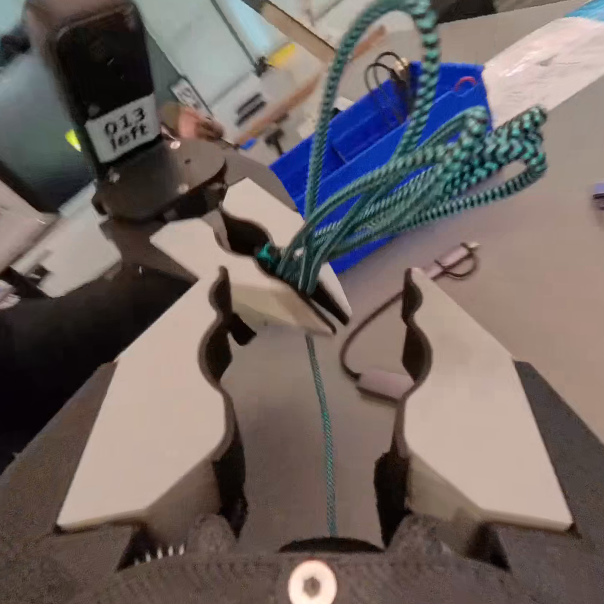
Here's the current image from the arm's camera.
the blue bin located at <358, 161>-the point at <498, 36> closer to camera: The blue bin located at <358, 161>
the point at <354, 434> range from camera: 286mm
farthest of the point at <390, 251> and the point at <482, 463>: The point at <390, 251>
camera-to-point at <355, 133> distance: 566mm
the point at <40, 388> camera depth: 388mm
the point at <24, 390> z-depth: 385mm
